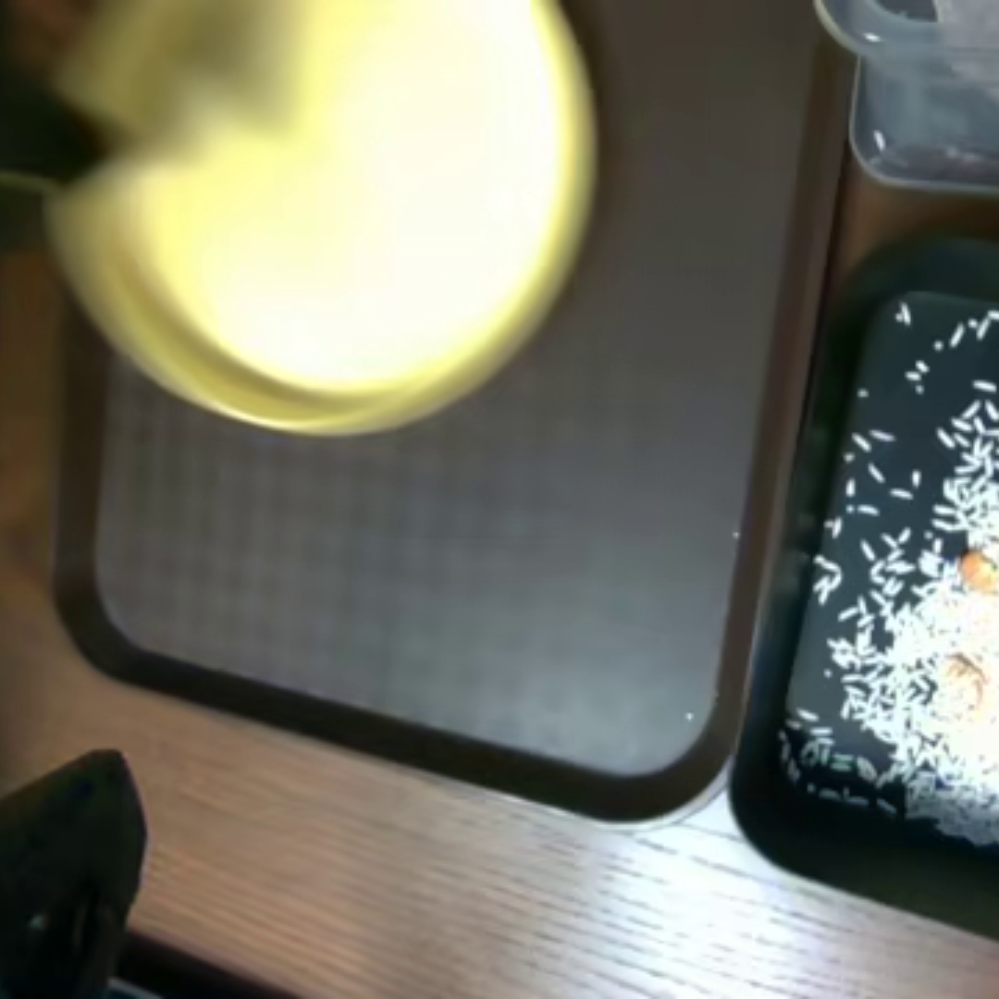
Is the black tray @ column 881, row 858 within a radius of 100mm around the gripper fingertips?
A. Yes
B. No
B

Relative to my fingertips, how far to the side is the yellow plate @ column 317, row 240?
A. 94mm right
B. 94mm left
B

how far in front of the tool tip is the yellow plate @ column 317, row 240, along the approach
A. 507mm
B. 952mm
C. 271mm
C

How should the TCP move vertically in its camera image, up or down, to point straight at the yellow plate @ column 317, row 240?
A. up
B. down
A

